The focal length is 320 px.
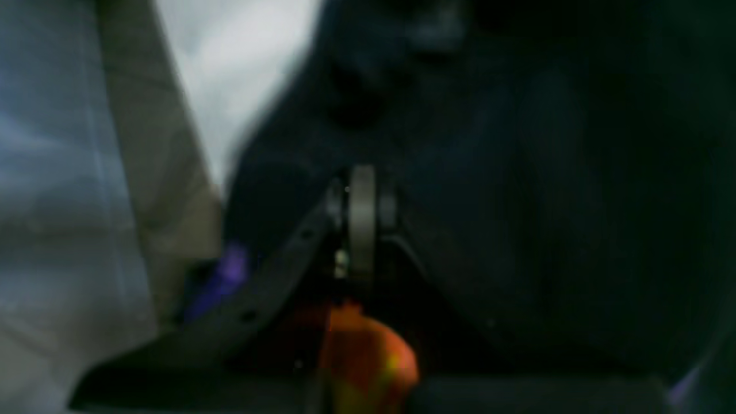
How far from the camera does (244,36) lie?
23.1cm
